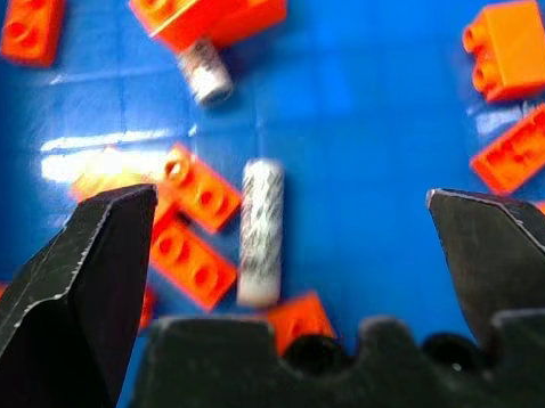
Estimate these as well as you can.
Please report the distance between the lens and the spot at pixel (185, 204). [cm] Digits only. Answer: 15.4
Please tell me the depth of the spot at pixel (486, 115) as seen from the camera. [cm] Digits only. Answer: 17.0
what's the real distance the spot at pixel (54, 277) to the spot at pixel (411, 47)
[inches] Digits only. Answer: 6.2
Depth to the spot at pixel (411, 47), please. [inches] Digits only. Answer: 6.9
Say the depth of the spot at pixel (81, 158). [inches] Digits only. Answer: 6.5
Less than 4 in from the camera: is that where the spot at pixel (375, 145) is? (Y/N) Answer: N
